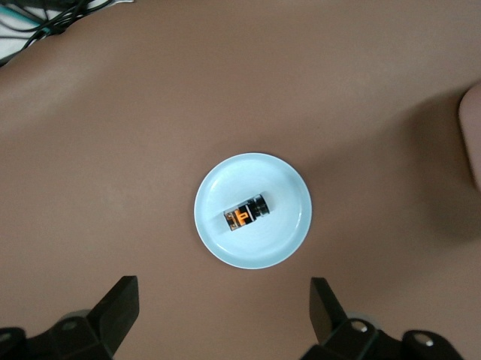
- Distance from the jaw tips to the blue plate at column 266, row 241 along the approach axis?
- approximately 30.8 cm
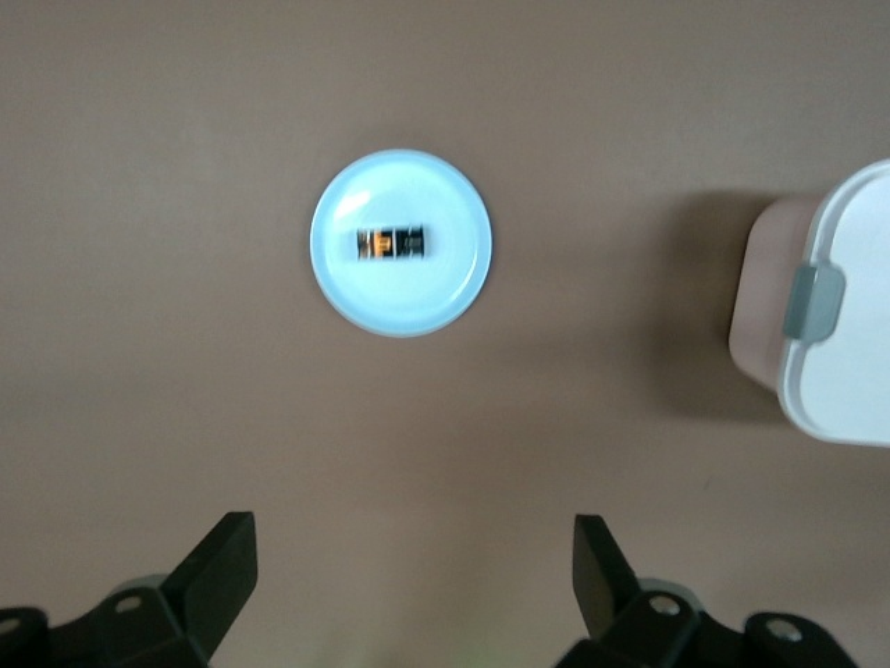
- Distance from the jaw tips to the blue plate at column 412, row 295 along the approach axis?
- approximately 41.9 cm
